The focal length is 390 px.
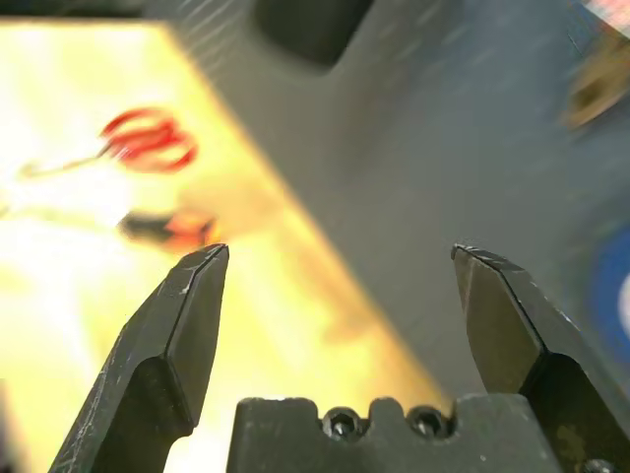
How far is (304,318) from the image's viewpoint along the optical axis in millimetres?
360

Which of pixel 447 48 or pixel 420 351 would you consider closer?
pixel 447 48

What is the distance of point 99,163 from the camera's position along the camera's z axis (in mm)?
389

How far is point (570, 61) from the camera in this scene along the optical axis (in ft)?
0.683

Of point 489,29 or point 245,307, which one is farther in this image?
point 245,307

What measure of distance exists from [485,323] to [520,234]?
181mm

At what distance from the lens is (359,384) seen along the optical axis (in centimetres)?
33.7

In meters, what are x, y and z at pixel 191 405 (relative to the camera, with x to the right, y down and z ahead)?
(-0.027, 0.038, 0.086)

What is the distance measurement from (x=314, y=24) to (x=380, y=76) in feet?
0.354

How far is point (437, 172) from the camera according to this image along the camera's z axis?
29.2cm

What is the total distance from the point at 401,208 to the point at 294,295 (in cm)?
12.8

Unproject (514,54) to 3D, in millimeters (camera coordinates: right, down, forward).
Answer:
(120, -106, 228)

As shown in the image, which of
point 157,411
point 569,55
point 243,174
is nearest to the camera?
point 157,411

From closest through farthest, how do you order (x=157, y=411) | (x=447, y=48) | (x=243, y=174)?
(x=157, y=411) → (x=447, y=48) → (x=243, y=174)

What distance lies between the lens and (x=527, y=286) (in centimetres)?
9.3

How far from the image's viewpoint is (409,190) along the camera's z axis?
1.041 ft

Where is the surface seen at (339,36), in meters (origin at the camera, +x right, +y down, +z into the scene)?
(0.016, -0.114, 0.223)

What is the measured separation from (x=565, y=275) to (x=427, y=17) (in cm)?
19.1

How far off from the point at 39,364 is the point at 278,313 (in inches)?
7.11

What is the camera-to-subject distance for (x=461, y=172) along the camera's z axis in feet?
0.908

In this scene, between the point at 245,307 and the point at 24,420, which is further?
the point at 245,307

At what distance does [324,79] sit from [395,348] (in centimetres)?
26.0

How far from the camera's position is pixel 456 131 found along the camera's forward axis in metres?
0.270
